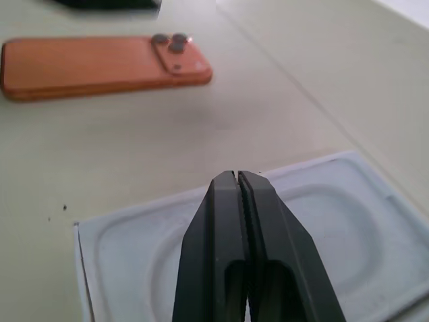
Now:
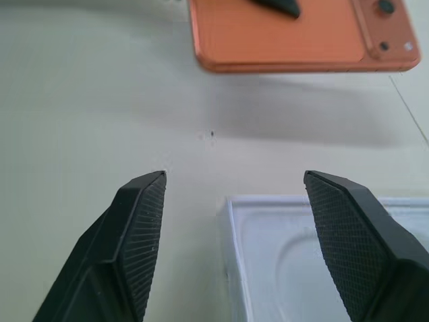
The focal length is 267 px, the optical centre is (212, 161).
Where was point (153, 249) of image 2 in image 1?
on the gripper
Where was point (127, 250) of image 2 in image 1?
on the gripper
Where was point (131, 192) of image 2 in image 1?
on the gripper
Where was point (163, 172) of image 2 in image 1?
moved
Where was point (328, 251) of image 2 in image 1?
on the gripper
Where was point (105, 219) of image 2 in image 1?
on the gripper
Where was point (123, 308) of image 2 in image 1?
on the gripper
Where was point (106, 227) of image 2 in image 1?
on the gripper
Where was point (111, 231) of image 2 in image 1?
on the gripper
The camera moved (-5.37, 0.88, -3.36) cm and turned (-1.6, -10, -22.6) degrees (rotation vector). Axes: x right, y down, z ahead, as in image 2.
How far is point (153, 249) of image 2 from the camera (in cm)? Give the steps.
Match in image 1: it moves with the camera, so can't triangulate
Estimated depth ≈ 7.8 cm
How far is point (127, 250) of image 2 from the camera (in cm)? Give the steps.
Match in image 1: it moves with the camera, so can't triangulate
Estimated depth ≈ 6.2 cm
